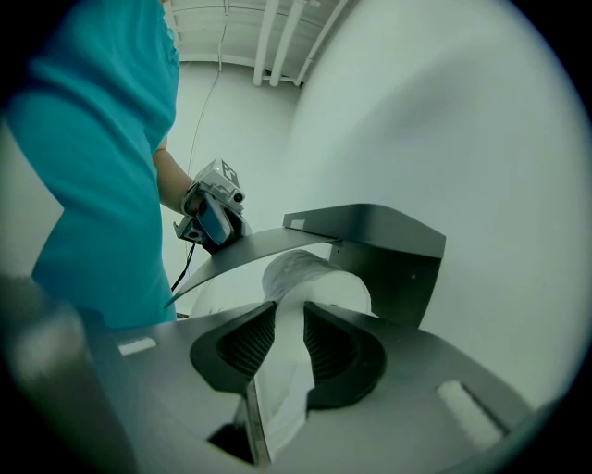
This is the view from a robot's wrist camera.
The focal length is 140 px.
What is the distance between the camera and the spot at pixel [278, 176]?
Depth: 45.3 in.
How far back from the lens is the old roll?
Roughly 3.9 in.
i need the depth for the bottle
I don't see any bottle in this image.
